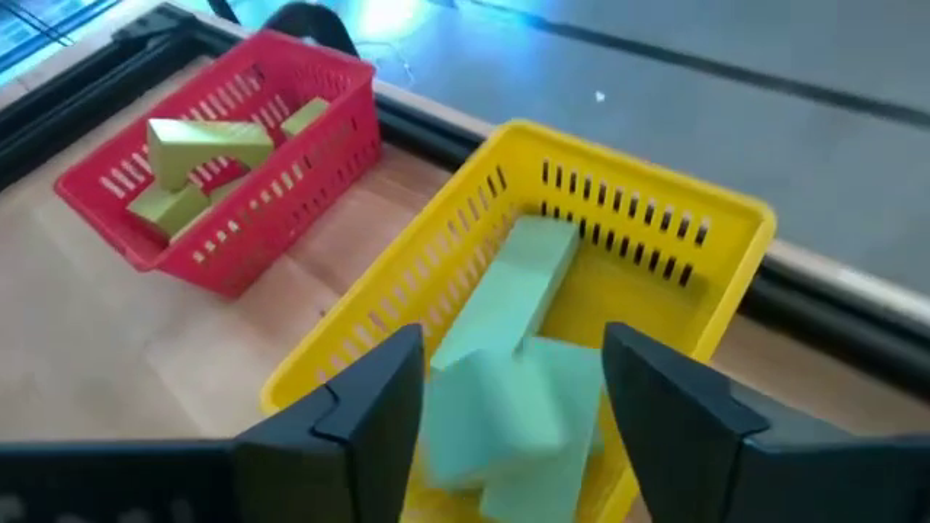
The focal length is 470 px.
Question: Is the tool tip left of the yellow bin seen at <683, 231>? Answer in JSON.
Answer: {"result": true}

Question: find the forward offset of the yellow bin seen at <683, 231> from the fingertips along the gripper's axis
Answer in millimetres. Answer in JSON.
Answer: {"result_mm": 82}

